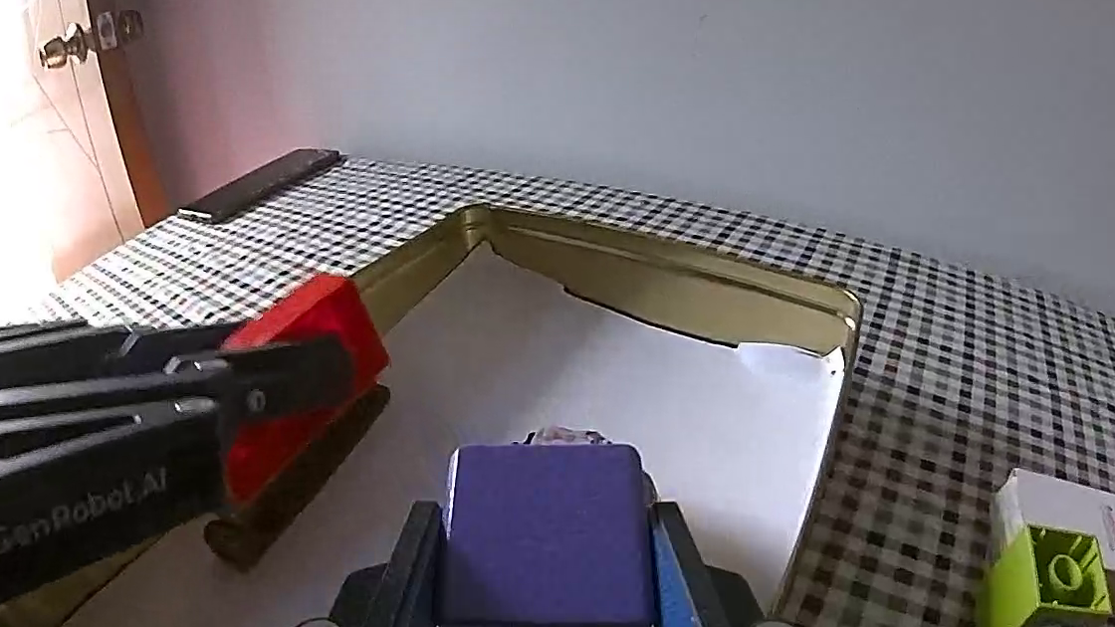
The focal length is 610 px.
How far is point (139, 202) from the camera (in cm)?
71.1
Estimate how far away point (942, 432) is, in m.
0.217
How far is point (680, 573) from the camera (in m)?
0.092
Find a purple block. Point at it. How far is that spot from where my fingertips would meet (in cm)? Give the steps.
Where the fingertips would meet: at (545, 527), depth ≈ 12.9 cm
Purple block: at (547, 567), depth ≈ 10.2 cm
Forward = object depth - fingertip depth = 10.2 - 12.9 = -2.7 cm
Right of the fingertips ≈ 0.0 cm
Down from the fingertips ≈ 0.0 cm
Straight-line distance = √(forward² + right² + down²) = √((-2.7)² + 0.0² + 0.0²) = 2.7 cm
